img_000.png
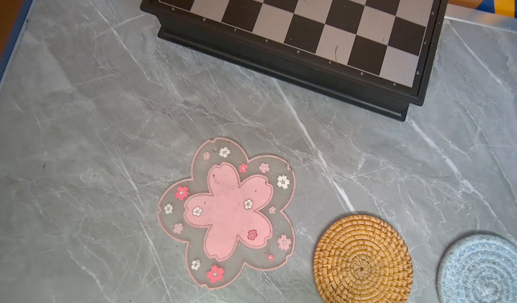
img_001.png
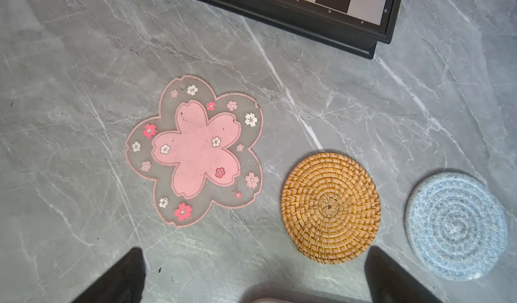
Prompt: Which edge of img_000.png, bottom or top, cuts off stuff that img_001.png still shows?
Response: bottom

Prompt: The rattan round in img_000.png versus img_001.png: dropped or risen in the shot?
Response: dropped

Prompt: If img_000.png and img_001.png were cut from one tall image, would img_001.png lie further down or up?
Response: down

